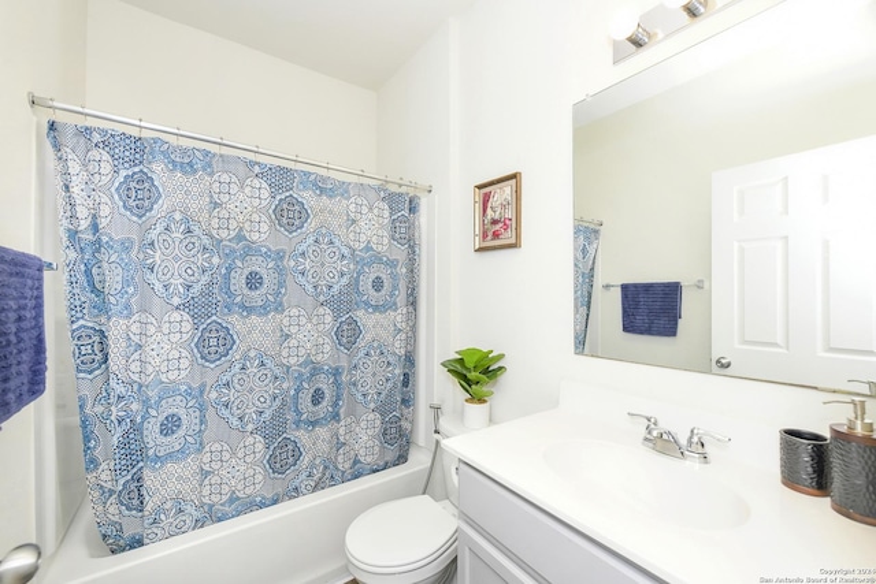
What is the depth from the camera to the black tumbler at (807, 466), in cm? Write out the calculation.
Edge pixels: (804, 429), (804, 494)
Real span across the view ~ 13.0 cm
Apparent span = 494 - 429 = 65 px
Focal length ~ 350 px
Depth = focal length * real span / apparent span = 350 * 13.0 / 65 = 70.0 cm
